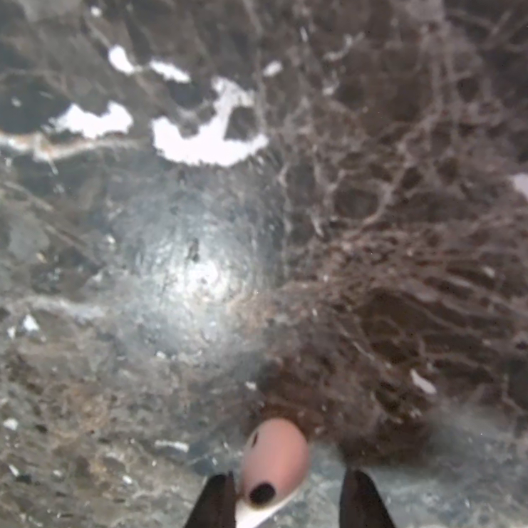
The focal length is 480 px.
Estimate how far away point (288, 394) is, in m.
0.10
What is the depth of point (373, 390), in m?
0.10
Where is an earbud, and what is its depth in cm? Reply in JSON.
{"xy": [272, 474], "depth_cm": 9.2}
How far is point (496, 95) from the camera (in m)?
0.08
